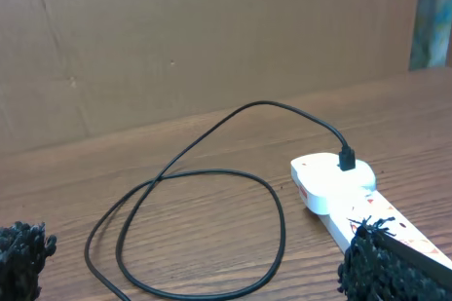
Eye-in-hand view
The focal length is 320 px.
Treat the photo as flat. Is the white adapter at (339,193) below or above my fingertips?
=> The white adapter at (339,193) appears above the fingertips in the photo.
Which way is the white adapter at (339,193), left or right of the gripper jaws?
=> Pretty sure it's right.
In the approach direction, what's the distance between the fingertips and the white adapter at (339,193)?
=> Something like 170 millimetres.
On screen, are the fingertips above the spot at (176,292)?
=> Yes.
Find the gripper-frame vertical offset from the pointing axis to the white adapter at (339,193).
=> Move 110 millimetres down.
